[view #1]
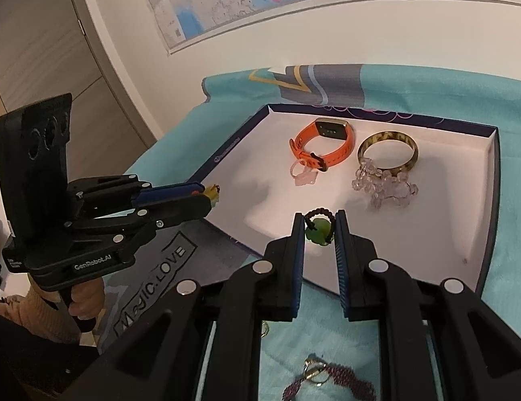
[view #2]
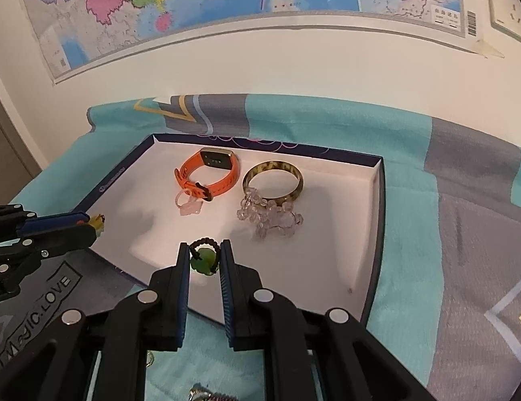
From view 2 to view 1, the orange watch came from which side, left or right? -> left
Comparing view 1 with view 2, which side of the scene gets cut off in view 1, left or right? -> right
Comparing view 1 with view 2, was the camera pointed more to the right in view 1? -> no
